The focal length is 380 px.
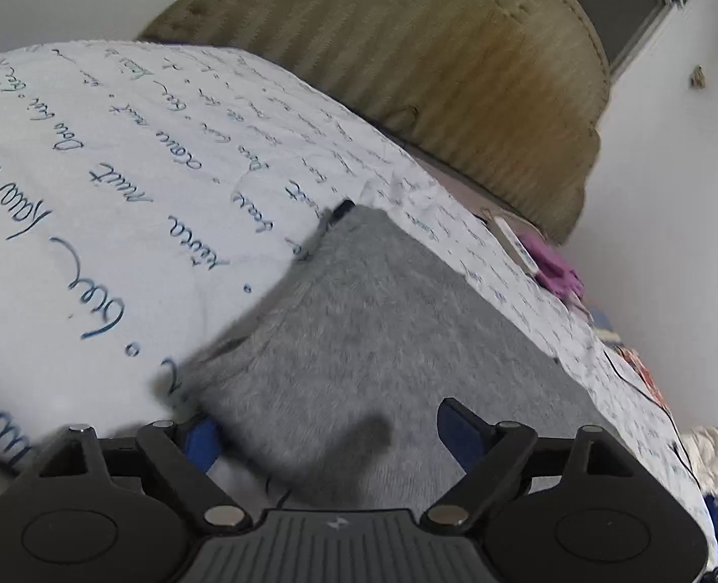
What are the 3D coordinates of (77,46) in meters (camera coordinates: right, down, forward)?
(-0.268, -0.248, 0.234)

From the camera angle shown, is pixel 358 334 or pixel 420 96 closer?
pixel 358 334

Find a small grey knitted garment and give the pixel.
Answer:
[382, 340]

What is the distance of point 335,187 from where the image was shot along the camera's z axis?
34.2 cm

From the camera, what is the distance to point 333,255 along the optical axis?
0.767 feet

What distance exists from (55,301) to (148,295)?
0.043 metres

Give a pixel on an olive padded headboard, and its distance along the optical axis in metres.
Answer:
(443, 76), 0.858 metres

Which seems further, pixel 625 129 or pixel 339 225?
pixel 625 129

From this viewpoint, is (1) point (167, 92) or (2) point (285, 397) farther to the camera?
(1) point (167, 92)

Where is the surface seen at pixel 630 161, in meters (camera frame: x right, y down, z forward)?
(1.477, -0.725, 1.585)

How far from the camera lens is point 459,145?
1083mm

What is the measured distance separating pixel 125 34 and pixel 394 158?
57.8cm

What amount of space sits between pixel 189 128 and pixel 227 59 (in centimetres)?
26.1

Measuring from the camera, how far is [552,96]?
106.0cm

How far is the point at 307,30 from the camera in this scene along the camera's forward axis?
0.643m

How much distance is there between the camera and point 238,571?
0.042 m

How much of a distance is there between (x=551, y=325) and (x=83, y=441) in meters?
0.529

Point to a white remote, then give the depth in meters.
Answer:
(514, 242), 0.839 meters

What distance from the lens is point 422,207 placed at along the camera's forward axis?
45.3cm

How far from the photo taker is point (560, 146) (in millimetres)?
1274
